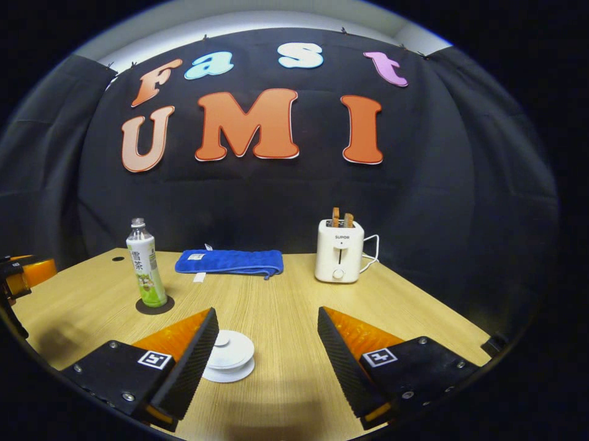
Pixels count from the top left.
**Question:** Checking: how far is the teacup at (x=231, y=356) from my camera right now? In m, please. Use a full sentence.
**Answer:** The estimated depth of the teacup at (x=231, y=356) from the camera is 0.170 m.

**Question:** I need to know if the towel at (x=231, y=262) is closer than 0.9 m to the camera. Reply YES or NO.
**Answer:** YES

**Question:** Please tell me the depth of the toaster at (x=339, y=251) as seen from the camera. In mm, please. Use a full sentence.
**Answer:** The toaster at (x=339, y=251) appears at a camera distance of 495 mm.

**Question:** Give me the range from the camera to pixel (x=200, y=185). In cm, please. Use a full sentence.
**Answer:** In this image, the depth of pixel (x=200, y=185) is roughly 64.2 cm.

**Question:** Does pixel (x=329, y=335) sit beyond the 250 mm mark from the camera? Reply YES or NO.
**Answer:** NO

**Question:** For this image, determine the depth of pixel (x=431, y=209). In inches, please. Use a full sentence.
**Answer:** The distance between the lens and pixel (x=431, y=209) is 25.0 in.

